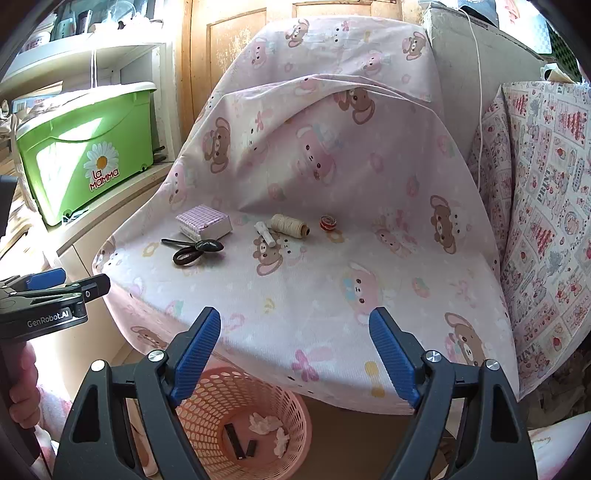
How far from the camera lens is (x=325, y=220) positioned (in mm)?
319

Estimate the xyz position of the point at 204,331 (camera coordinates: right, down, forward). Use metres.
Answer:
(-0.041, 0.037, 0.091)

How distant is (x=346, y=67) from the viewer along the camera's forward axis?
0.349 meters

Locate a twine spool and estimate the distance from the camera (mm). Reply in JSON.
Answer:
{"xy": [289, 224], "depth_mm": 296}

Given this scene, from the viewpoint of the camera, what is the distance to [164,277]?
23.8cm

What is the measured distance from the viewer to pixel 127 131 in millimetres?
432

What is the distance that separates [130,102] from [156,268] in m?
0.517

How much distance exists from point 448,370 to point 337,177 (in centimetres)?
27.8

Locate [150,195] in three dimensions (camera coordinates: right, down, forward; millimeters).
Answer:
(-419, -154, 548)

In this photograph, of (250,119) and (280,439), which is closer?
(250,119)

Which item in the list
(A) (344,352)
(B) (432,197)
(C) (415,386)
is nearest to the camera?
(C) (415,386)

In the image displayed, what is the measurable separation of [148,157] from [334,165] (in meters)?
0.595

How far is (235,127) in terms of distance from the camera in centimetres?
32.8

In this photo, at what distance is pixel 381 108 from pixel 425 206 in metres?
0.156

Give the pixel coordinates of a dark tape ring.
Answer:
(187, 256)

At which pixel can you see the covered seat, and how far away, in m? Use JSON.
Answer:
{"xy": [314, 295], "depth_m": 0.223}

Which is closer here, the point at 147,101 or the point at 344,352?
the point at 344,352

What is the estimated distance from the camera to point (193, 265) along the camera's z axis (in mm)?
258

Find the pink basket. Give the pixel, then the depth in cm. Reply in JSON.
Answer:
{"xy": [255, 414], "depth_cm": 44.1}

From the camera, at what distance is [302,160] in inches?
11.42

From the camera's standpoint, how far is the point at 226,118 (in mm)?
334

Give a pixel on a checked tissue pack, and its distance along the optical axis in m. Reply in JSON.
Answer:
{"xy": [203, 224], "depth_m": 0.279}
